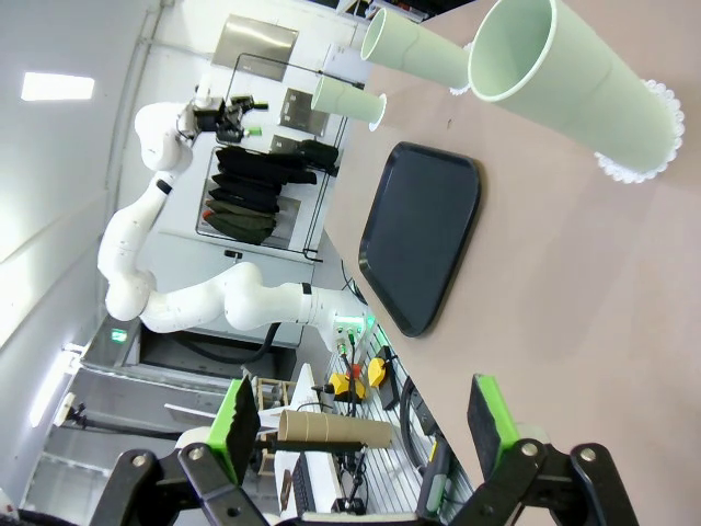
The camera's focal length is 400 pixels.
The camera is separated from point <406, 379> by 0.836 metres.
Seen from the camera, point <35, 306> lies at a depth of 2.319 metres.
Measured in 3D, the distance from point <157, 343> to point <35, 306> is 2.994 metres.
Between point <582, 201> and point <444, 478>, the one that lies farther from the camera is point <444, 478>.
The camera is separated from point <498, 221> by 0.431 metres.
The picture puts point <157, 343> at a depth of 5.190 metres.
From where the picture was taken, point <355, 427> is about 0.829 metres away.
